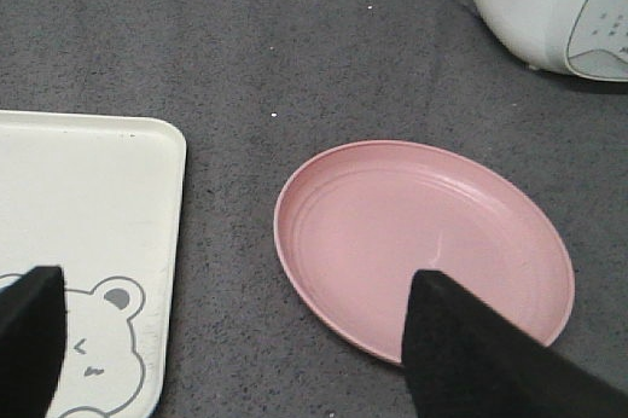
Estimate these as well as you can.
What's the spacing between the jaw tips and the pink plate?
About 34.1 cm from the pink plate.

